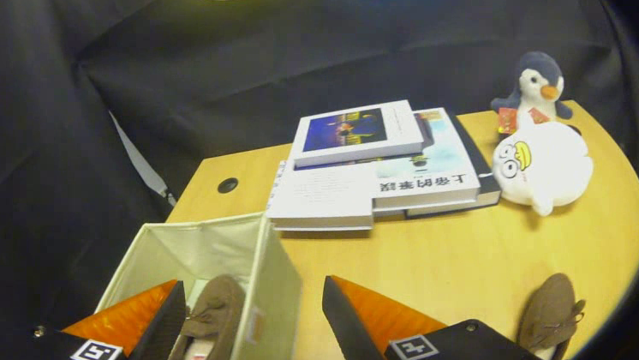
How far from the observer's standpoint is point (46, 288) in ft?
1.504

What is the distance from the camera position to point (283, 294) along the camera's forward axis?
300 mm

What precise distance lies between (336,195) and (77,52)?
97.5 centimetres

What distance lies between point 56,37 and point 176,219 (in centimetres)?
83.8

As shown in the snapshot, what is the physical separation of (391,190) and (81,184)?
868 millimetres

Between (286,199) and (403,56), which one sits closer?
(286,199)

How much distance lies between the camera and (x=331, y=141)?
50.0cm

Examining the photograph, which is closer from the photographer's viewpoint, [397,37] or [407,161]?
[407,161]

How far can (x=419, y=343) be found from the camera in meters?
0.077

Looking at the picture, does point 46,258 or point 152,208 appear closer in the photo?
point 46,258

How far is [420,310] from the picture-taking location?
12.40 inches

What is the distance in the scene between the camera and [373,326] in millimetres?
99

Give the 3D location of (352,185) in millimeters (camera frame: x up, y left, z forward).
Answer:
(-10, -52, 434)

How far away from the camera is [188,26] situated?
574mm

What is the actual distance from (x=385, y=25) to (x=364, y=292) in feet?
2.194

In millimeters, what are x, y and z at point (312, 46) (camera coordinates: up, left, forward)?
(372, 1, 621)

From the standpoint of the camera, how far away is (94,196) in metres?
0.686

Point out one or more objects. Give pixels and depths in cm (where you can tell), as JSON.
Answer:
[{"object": "box", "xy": [259, 335], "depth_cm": 21.5}, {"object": "penguin toy", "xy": [535, 87]}, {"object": "white plush", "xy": [541, 168]}, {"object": "bench", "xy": [434, 258], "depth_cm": 36.8}]
